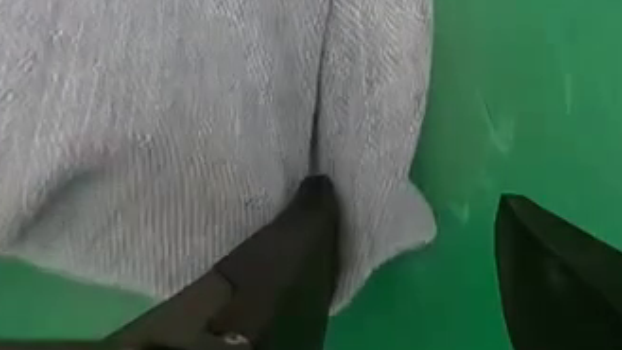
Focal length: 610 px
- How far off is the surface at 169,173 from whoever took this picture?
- 110 millimeters
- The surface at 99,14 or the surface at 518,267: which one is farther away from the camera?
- the surface at 99,14
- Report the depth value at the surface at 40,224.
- 113 millimeters
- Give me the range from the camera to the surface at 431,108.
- 117 millimeters
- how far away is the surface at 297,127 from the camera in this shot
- 110 millimeters
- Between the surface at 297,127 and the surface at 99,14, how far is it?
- 42 millimeters
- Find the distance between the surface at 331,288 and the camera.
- 105 millimeters
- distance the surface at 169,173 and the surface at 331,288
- 35 millimeters
